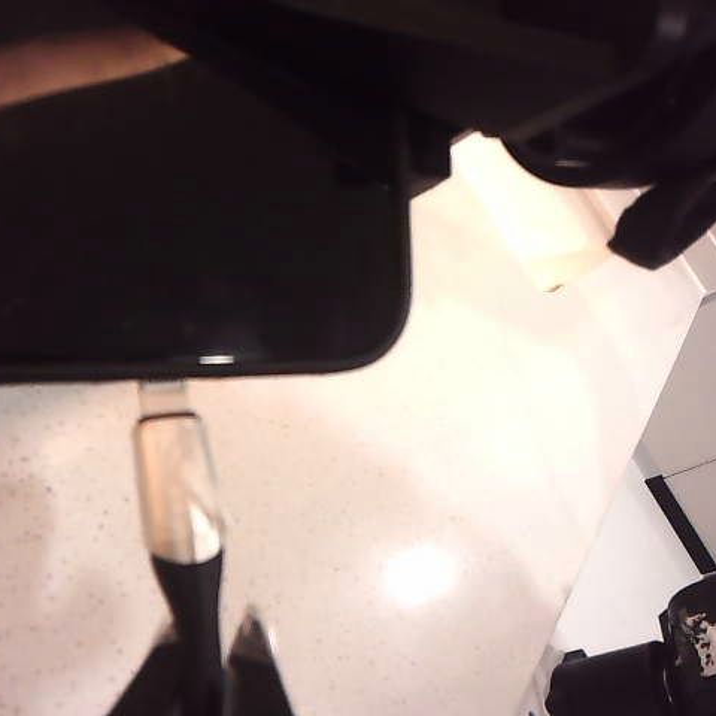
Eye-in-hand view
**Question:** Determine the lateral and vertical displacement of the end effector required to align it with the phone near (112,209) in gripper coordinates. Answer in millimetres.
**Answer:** left: 13 mm, up: 54 mm

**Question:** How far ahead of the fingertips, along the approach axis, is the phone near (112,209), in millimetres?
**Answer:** 22 mm

